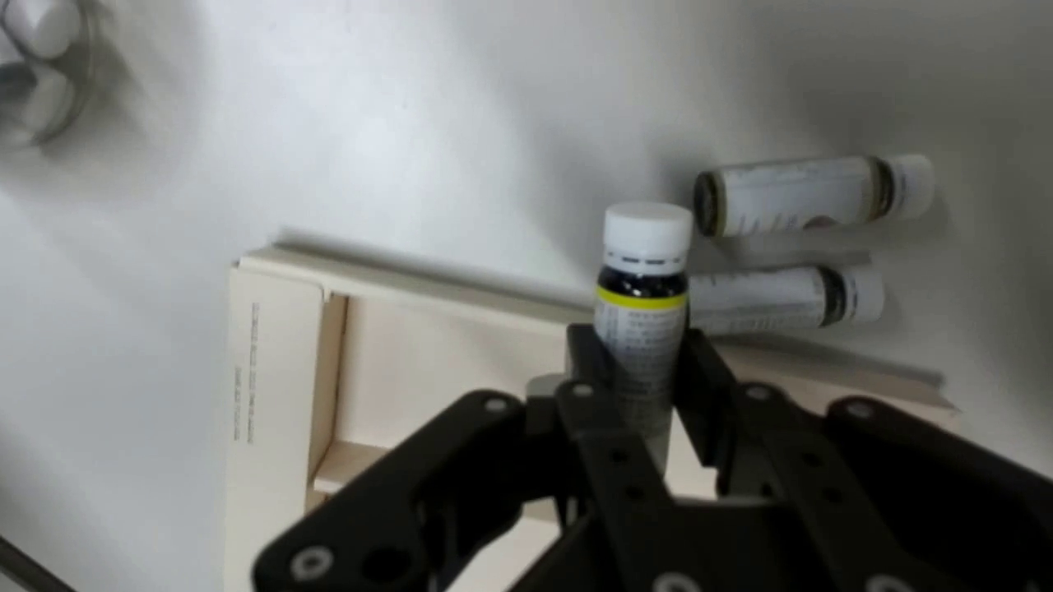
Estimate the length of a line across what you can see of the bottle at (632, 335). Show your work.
Actual size ≈ 2.2 cm
Opposite edges: (595, 332), (681, 339)
Size in pixels = √((681 - 595)² + (339 - 332)²) = 86 px
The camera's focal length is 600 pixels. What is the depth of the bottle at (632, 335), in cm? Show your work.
Distance from the camera = focal length × actual size / size in pixels = 600 × 2.2 / 86 = 15.3 cm
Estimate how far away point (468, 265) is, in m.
0.25
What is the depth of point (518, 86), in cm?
22.0
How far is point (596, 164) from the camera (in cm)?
23.0
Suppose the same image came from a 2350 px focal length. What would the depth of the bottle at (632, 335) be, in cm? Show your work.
Distance from the camera = focal length × actual size / size in pixels = 2350 × 2.2 / 86 = 60.1 cm
